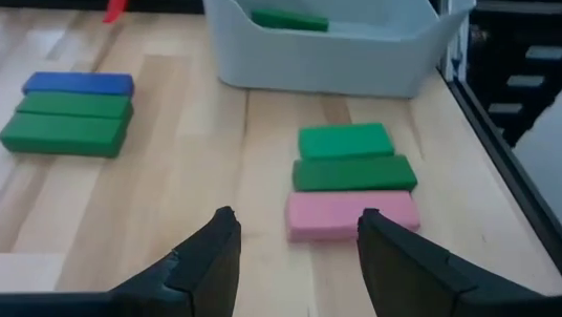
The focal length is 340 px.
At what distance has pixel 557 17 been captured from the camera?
394 mm

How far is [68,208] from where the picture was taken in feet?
0.645

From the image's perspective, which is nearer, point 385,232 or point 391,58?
point 385,232

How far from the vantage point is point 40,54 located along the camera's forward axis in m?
0.298

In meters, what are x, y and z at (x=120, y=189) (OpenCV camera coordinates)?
(-0.101, 0.019, 0.208)

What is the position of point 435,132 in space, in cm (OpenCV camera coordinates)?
(12.0, -2.0, 26.8)

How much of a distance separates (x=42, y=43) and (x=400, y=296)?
1.213ft

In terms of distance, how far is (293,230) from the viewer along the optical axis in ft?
0.618

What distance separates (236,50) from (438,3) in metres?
0.182

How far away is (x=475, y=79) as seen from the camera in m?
0.442

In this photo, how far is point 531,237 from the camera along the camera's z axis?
0.209 metres

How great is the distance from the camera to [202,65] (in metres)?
0.305

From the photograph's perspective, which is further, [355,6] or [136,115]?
[355,6]

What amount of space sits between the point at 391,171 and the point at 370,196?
2.7cm

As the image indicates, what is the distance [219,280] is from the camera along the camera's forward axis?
7.6 cm

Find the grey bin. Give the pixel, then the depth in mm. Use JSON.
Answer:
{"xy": [340, 56], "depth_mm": 257}

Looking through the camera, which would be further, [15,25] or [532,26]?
[532,26]

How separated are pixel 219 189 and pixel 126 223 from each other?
5.8 cm
